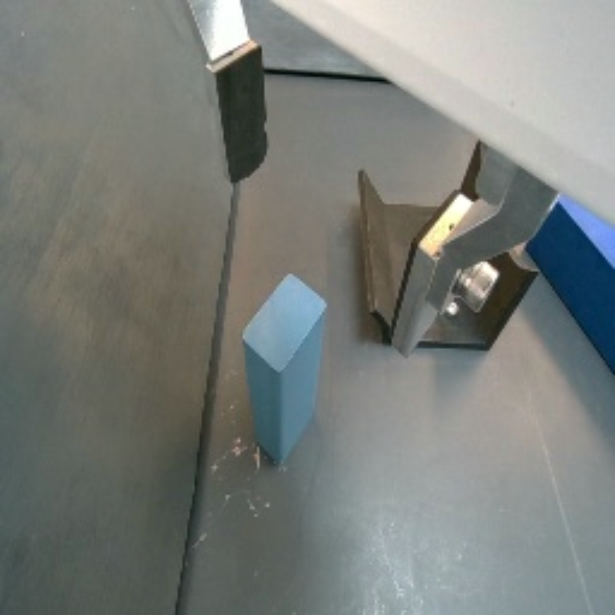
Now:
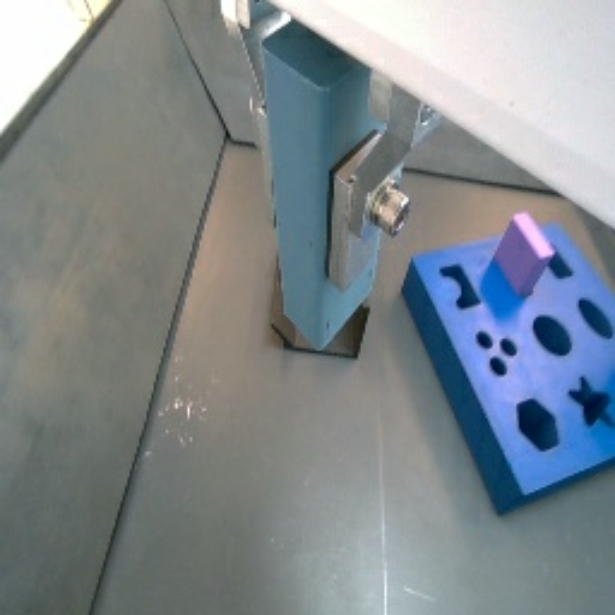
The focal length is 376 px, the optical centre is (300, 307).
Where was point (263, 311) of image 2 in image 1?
[344, 290]
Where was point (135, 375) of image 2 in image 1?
[174, 413]
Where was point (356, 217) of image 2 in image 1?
moved
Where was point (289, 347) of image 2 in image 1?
[388, 341]
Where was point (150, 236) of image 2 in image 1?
[174, 194]
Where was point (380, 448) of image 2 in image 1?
[557, 482]
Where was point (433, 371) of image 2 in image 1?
[601, 354]
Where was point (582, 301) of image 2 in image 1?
out of view
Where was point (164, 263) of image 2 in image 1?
[197, 232]
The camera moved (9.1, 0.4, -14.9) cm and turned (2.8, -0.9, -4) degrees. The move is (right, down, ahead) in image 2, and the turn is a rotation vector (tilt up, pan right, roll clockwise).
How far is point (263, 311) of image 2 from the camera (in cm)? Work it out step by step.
Same point in image 1: (344, 290)
Lens distortion: small
Corrected for the turn = (344, 290) rotated by (-2.8, 0.9, 4) degrees = (350, 312)
Shift in x = 350 - 263 = 87 px
Pixels from centre = 350 - 300 = 50 px
Depth = (focal length × move right - pixels from centre × move ahead) / shift = (376 × 9.1 - 50 × (-14.9)) / 87 = (3421.6 - (-745)) / 87 = 4166.6 / 87 = 47.9 cm
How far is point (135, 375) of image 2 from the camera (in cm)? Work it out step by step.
Same point in image 1: (174, 413)
Lens distortion: small, but non-square pixels can throw off triangulation
Depth ≈ 39.4 cm
